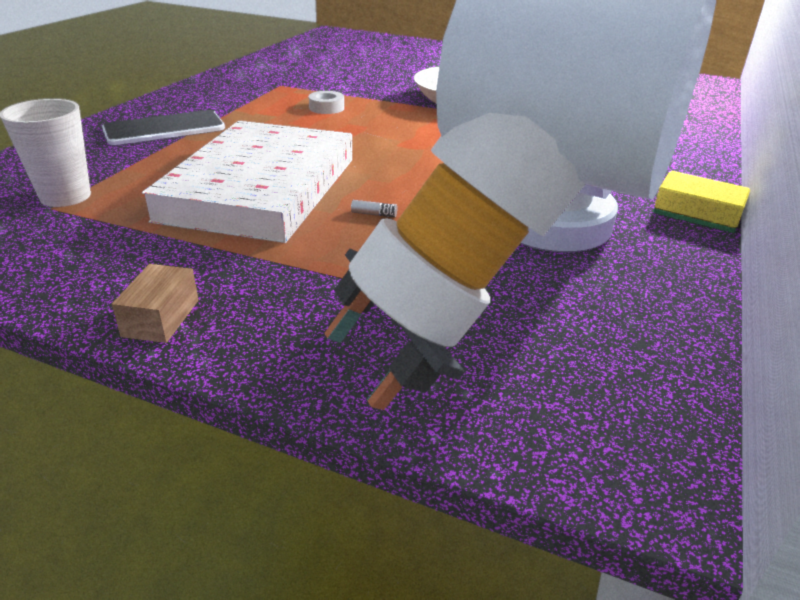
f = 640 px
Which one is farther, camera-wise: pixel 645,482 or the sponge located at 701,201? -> the sponge located at 701,201
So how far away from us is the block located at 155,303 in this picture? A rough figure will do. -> 20 inches
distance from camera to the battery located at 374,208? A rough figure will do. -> 28 inches
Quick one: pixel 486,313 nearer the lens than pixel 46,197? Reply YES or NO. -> YES
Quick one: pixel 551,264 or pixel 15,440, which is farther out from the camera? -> pixel 15,440
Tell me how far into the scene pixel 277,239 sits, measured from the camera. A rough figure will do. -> 26 inches
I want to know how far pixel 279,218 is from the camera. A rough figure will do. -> 26 inches
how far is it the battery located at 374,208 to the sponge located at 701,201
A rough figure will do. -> 14 inches
